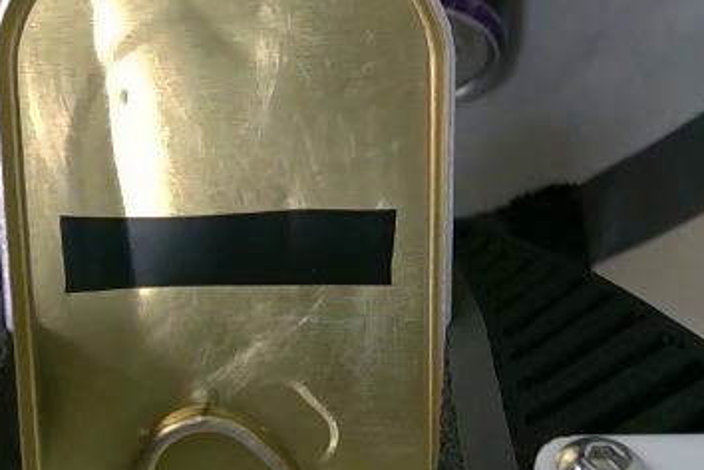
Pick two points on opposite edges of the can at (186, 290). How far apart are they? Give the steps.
Actual span ≈ 5.2 cm
Edge pixels: (6, 290), (446, 290)
Span in the image = 446 − 6 = 440 px
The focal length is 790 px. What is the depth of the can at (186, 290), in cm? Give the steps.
Depth = focal length × actual span / span in the image = 790 × 5.2 / 440 = 9.3 cm
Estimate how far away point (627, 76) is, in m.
0.283
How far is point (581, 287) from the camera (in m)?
0.096
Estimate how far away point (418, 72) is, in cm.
9.1
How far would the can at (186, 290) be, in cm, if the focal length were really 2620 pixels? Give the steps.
Depth = focal length × actual span / span in the image = 2620 × 5.2 / 440 = 31.0 cm
